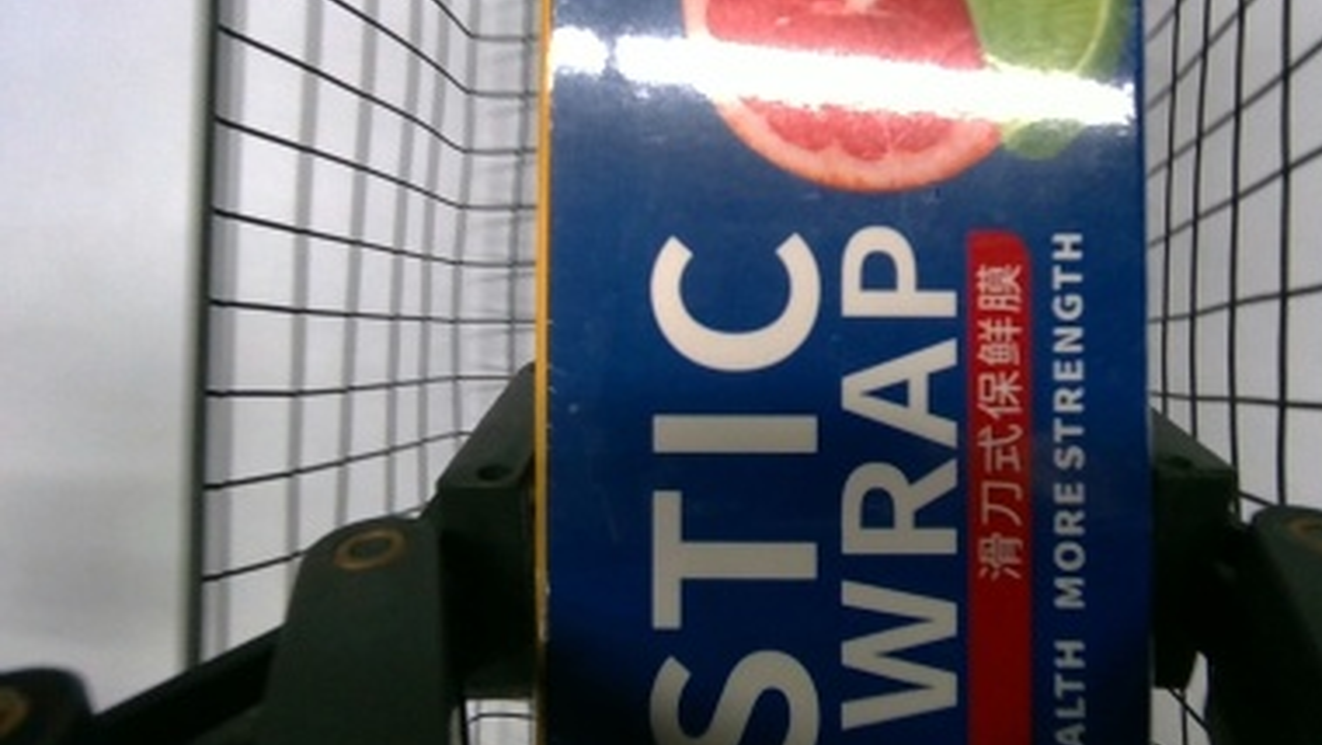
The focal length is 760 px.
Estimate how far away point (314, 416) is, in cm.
19.4
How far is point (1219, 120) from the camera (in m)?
0.140
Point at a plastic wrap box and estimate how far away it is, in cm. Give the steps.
Location: (843, 450)
Edge pixels: (540, 344), (1142, 344)
Size in pixels = 1142 - 540 = 602 px
Physical size ≈ 4.5 cm
Distance from the camera = focal length × physical size / size in pixels = 760 × 4.5 / 602 = 5.7 cm
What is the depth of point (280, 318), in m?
0.197
